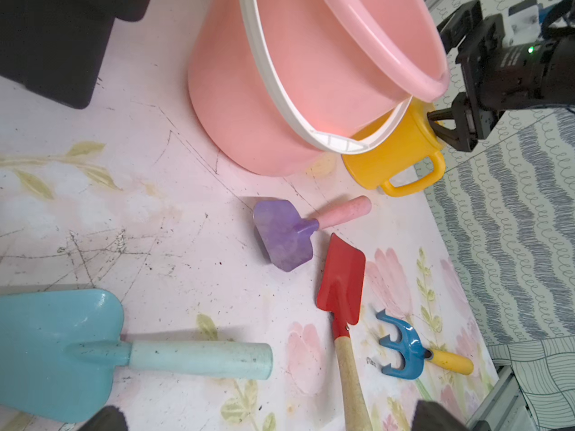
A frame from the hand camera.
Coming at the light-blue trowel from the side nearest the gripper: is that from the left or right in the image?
right
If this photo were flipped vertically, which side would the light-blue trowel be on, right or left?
left
